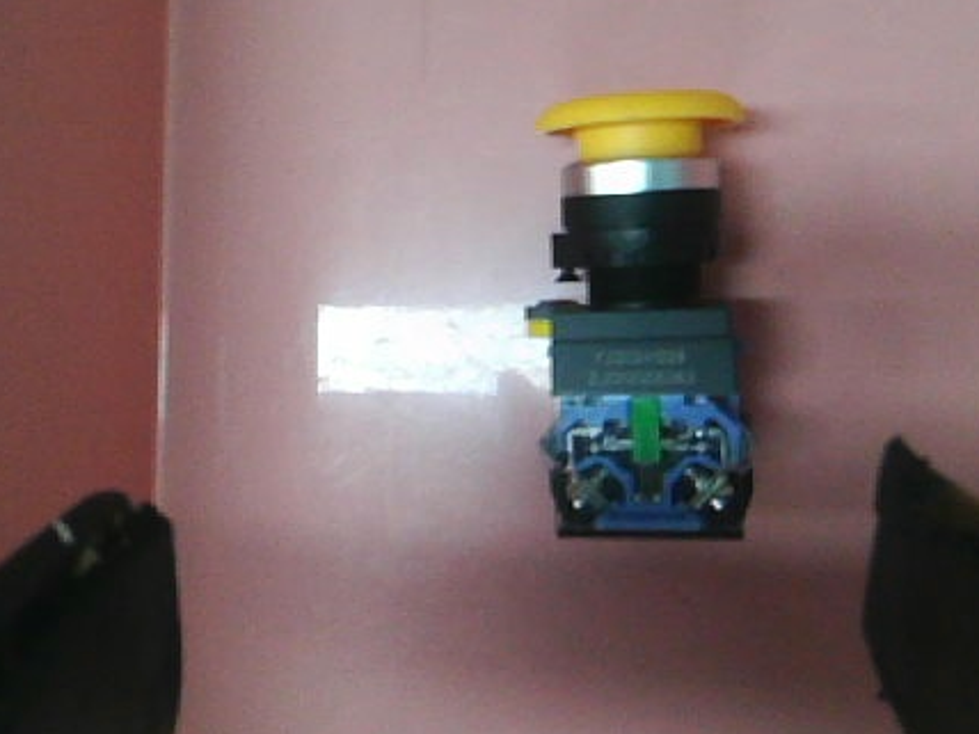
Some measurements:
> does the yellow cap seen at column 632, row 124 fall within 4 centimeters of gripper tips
no
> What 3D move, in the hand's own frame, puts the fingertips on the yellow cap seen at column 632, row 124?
2.1 centimeters to the right, 2.4 centimeters up and 9.6 centimeters forward
